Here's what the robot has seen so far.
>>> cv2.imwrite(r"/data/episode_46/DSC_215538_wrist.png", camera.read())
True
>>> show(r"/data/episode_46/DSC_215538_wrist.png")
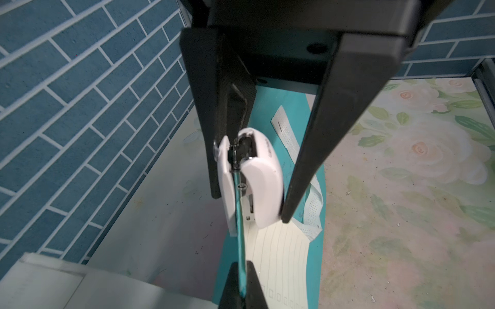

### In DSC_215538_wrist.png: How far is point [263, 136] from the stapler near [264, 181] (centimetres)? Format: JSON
{"estimate_cm": 2.3}

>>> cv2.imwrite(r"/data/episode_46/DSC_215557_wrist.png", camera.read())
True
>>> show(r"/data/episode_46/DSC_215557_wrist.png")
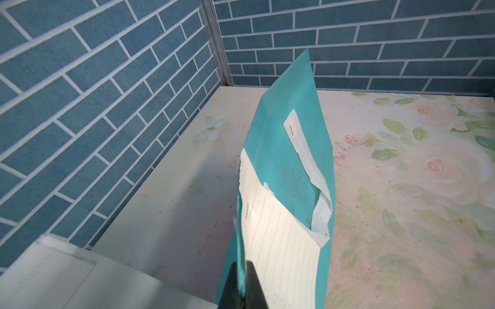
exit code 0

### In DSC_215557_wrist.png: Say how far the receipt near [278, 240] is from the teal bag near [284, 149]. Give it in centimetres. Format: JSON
{"estimate_cm": 8.1}

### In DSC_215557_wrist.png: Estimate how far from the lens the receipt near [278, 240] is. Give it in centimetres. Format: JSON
{"estimate_cm": 13.1}

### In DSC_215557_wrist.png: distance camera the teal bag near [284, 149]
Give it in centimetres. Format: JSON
{"estimate_cm": 17.3}

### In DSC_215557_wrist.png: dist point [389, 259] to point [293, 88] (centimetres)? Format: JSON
{"estimate_cm": 27.3}

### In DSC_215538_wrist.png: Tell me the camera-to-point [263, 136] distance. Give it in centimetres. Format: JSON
{"estimate_cm": 9.4}

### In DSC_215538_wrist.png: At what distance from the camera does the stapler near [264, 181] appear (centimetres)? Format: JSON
{"estimate_cm": 8.8}

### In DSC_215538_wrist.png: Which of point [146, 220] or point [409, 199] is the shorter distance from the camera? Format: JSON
{"estimate": "point [409, 199]"}

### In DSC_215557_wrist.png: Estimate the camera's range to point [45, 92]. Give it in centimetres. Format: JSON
{"estimate_cm": 28.7}

